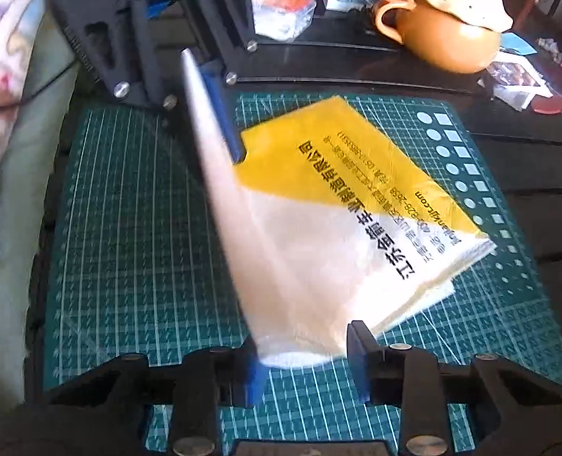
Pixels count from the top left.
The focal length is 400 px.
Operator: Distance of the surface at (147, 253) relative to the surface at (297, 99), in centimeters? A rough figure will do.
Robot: 16 cm
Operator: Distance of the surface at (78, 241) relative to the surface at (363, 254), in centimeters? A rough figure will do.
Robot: 15 cm
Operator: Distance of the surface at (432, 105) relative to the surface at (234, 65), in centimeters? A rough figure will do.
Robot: 18 cm
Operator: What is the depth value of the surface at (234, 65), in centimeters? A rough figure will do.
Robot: 21 cm
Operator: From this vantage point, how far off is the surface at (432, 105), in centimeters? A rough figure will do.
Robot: 30 cm
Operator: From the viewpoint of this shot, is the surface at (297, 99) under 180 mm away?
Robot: nope
